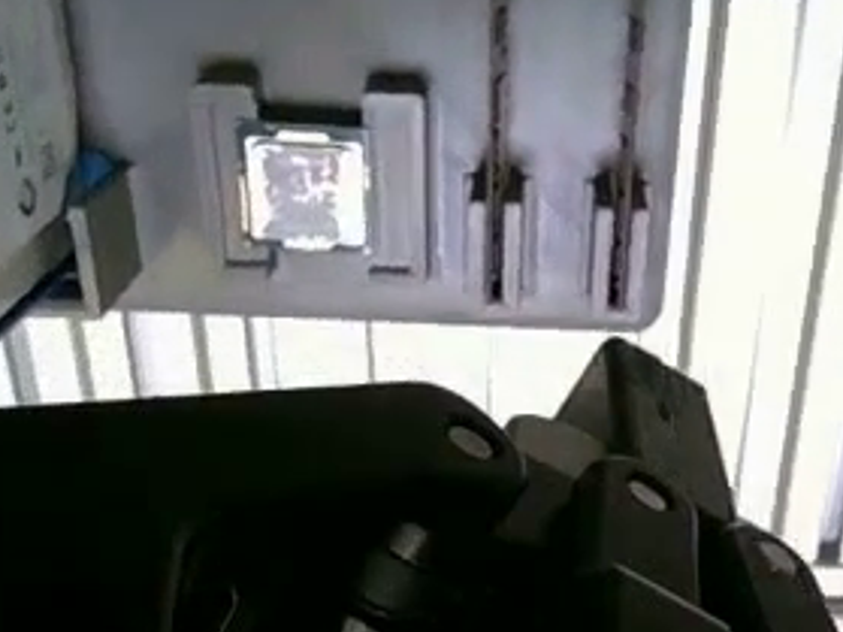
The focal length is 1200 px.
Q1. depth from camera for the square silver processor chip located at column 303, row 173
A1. roughly 33.8 cm

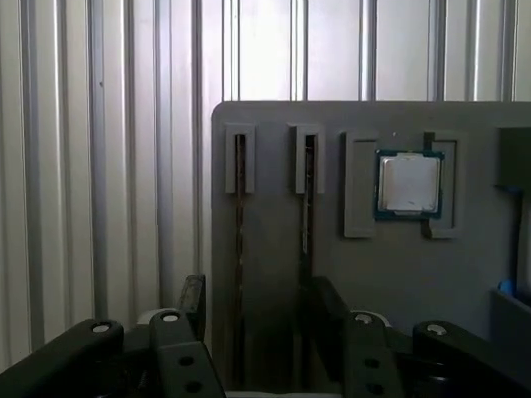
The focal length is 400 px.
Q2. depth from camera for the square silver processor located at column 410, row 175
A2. roughly 20.9 cm

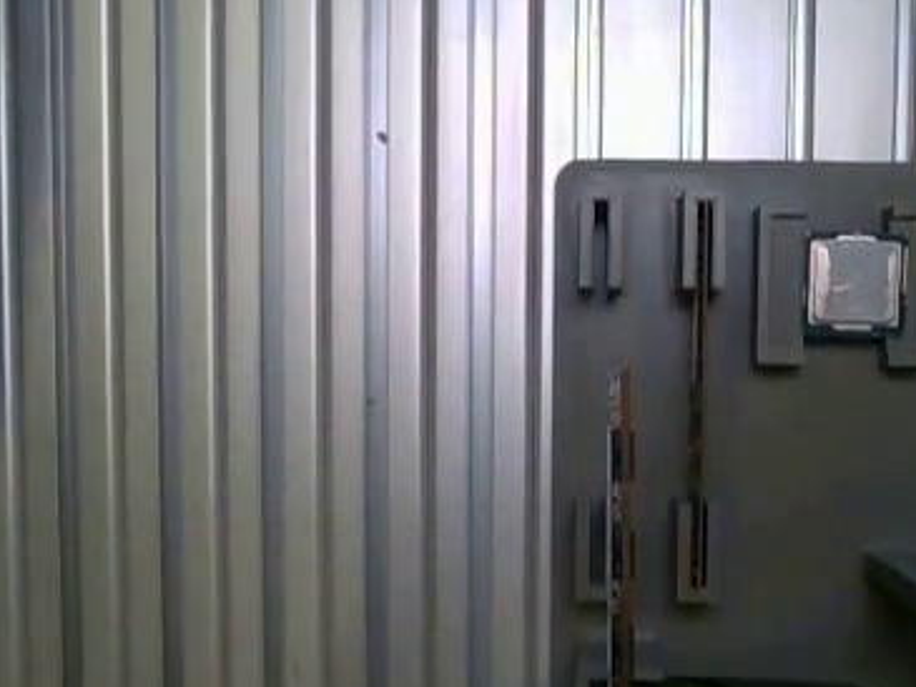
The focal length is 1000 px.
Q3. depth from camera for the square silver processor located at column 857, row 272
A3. roughly 35.0 cm

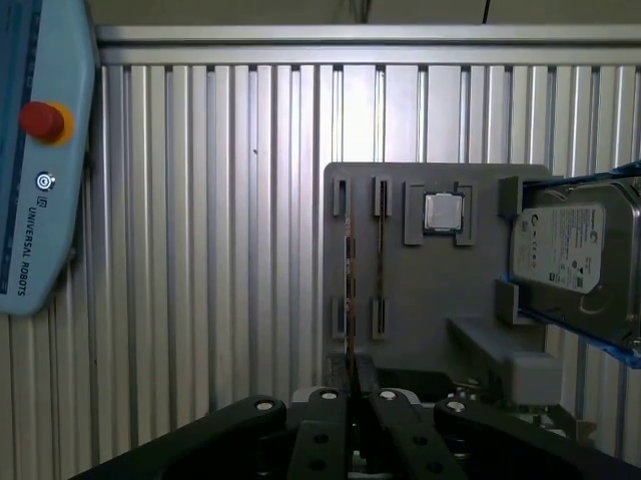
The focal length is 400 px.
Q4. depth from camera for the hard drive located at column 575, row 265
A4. roughly 26.9 cm

